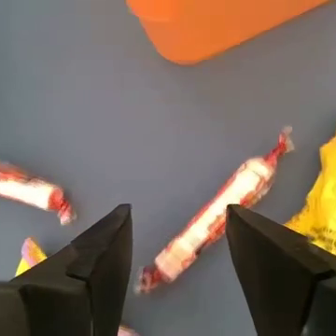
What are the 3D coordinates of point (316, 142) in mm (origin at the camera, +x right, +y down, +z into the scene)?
(65, -11, 135)

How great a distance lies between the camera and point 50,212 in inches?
5.87

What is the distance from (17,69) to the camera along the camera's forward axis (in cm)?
17.3

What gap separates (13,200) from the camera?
15.5cm

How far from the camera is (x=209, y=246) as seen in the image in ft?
0.437

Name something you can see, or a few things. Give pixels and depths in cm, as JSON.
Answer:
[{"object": "pink-white stick", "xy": [211, 222], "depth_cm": 12.6}]

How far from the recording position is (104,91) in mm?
160

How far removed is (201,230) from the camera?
0.413 ft

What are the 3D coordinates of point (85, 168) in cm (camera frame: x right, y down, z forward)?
(-4.2, 0.0, 15.2)

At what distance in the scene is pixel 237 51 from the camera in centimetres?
15.2

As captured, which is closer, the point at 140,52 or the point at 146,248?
the point at 146,248

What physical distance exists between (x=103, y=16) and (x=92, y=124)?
0.215ft

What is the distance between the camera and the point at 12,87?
0.171 meters

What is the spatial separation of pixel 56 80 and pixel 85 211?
0.077m

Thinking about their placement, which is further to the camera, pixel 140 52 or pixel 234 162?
pixel 140 52

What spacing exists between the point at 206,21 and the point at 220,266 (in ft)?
0.333

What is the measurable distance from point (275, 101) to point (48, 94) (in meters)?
0.119
